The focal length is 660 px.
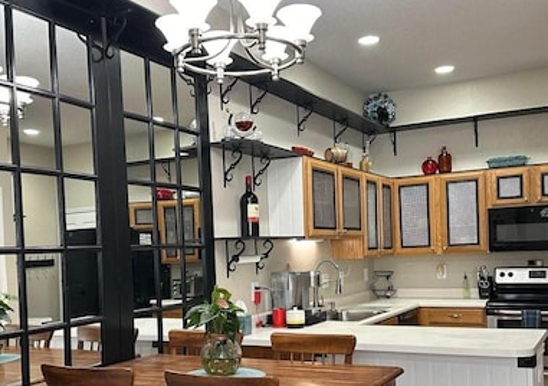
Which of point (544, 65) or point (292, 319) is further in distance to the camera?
point (544, 65)

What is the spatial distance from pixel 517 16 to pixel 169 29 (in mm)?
3044

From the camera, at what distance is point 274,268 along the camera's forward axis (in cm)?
474

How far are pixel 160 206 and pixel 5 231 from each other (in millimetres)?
1044

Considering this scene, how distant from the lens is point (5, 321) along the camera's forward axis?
255 centimetres

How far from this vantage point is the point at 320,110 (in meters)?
5.42

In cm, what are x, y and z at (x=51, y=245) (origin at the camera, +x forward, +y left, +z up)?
(282, 97, -23)

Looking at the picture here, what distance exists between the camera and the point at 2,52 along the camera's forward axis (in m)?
2.69

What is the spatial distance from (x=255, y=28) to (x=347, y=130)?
13.3 feet

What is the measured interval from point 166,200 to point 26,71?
1066mm

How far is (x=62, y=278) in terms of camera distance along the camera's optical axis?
2.85 m

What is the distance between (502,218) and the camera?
19.5 feet

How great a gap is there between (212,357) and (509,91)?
186 inches

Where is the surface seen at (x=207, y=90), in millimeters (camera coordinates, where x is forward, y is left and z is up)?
(4056, 406, 625)

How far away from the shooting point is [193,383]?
6.87 ft

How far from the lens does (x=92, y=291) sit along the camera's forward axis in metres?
3.01

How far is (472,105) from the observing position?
640 cm

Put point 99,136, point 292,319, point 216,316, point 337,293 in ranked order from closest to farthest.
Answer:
point 216,316 → point 99,136 → point 292,319 → point 337,293

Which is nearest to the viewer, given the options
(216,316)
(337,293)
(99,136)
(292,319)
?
(216,316)

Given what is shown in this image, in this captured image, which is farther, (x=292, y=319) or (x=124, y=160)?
(x=292, y=319)

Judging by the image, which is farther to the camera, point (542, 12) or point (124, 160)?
point (542, 12)

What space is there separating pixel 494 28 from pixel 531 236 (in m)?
1.99

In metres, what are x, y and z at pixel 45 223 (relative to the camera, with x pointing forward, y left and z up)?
(2.80, 0.98, -0.13)
